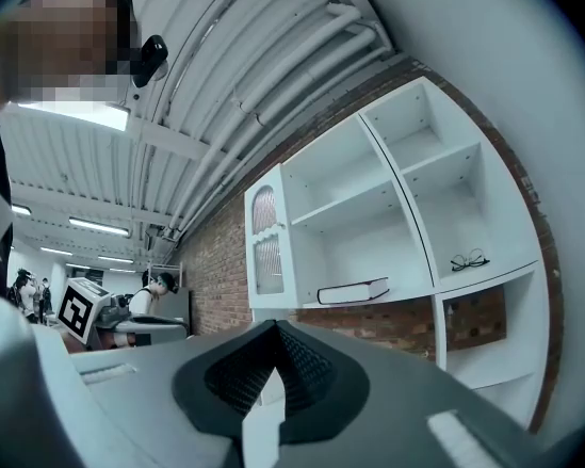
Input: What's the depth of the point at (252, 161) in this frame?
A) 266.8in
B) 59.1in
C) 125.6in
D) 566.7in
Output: B)
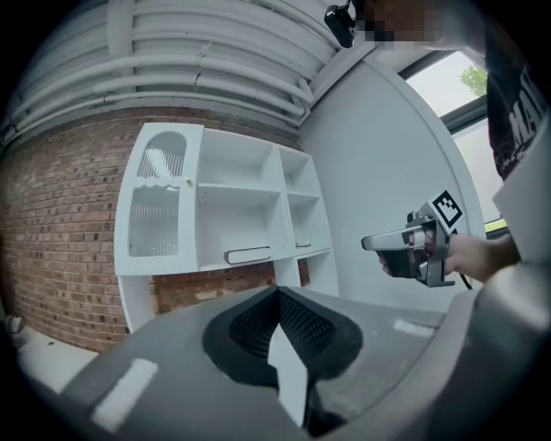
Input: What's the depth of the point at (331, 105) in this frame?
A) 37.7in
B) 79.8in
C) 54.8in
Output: A)
